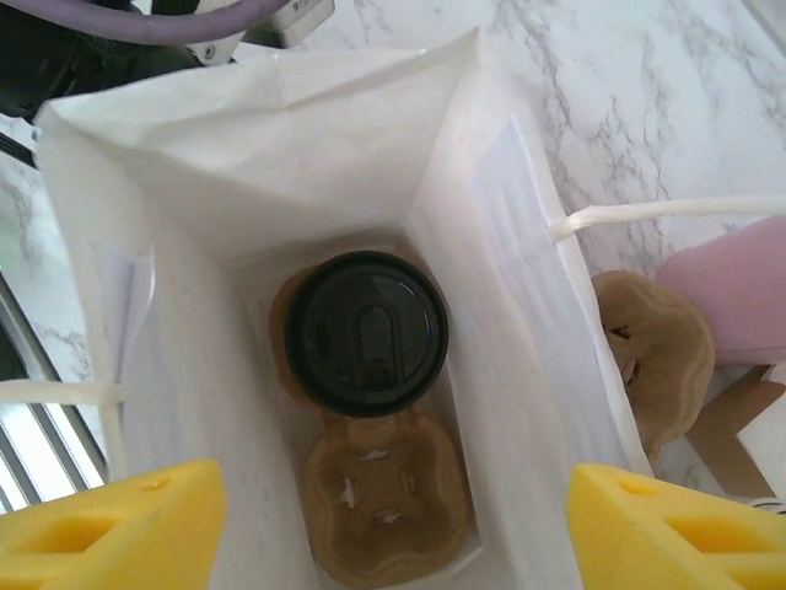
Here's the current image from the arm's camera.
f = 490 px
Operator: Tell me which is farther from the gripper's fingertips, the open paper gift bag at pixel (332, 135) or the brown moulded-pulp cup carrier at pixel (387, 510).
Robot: brown moulded-pulp cup carrier
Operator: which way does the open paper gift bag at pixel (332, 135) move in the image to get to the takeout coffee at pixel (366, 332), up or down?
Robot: down
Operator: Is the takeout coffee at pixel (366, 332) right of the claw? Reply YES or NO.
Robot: NO
